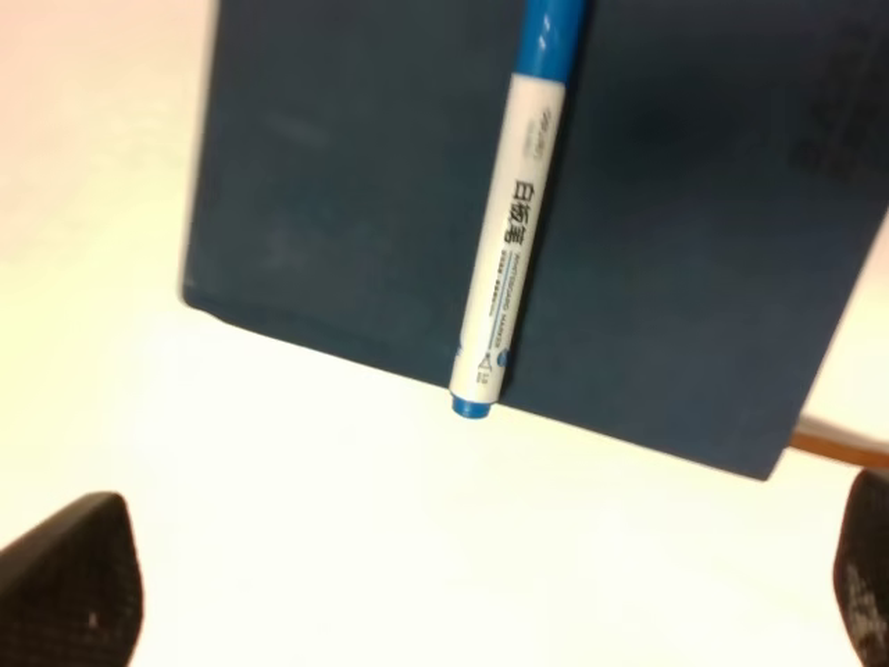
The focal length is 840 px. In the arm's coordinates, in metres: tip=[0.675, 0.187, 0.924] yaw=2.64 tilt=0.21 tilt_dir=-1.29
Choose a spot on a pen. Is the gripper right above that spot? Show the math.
Pen: pixel (550, 27)
Spot straight below the gripper: (530, 307)
Error right in the image ≈ 0.005 m
Error up in the image ≈ 0.084 m
Image right, in the arm's axes = (cos(yaw), sin(yaw)) = (cos(2.64), sin(2.64)) = (-0.877, 0.481)
Image up, in the arm's axes = (-sin(yaw), cos(yaw)) = (-0.481, -0.877)
Move = error right · image right + error up · image up = 0.005 · (-0.877, 0.481) + 0.084 · (-0.481, -0.877) = (-0.045, -0.071) m
Goal = tip + move = (0.675, 0.187) + (-0.045, -0.071) = (0.630, 0.116) m
Distance to move = √((-0.045)² + (-0.071)²) = 0.084 m
Lined up (within 0.02 m)? 0.084 ≥ 0.02, so no
